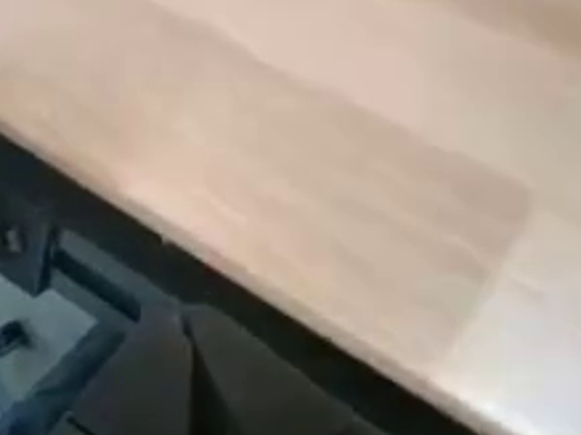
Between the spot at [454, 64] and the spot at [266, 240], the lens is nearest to the spot at [454, 64].
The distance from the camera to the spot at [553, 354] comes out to 14.5 centimetres.
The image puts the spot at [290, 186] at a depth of 15.7 centimetres.
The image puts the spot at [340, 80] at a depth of 14.5 centimetres.
